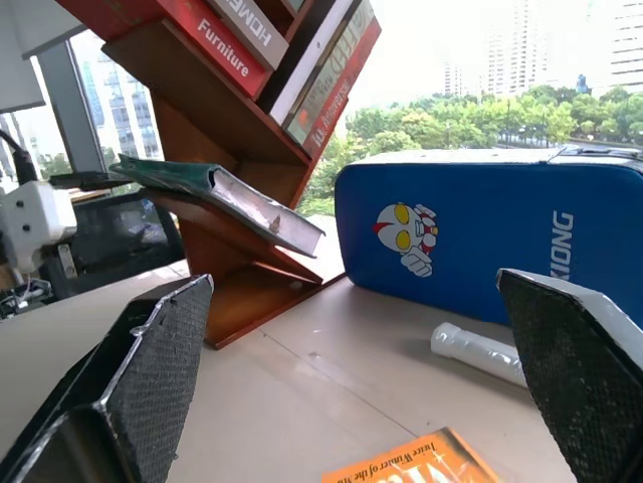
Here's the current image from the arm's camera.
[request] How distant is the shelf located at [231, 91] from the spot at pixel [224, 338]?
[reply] They're about 28.9 cm apart.
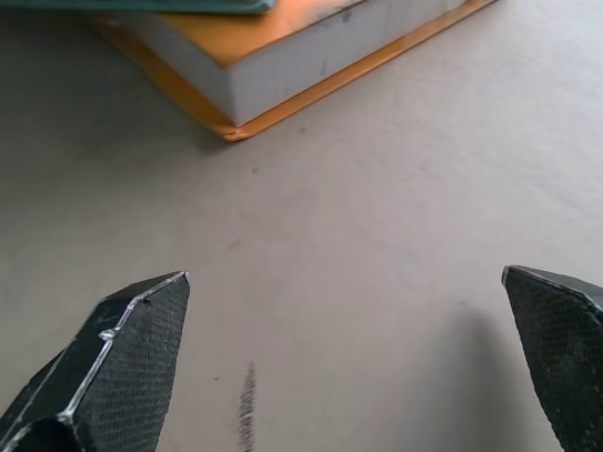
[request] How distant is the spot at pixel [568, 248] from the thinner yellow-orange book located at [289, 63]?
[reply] They're about 10.2 cm apart.
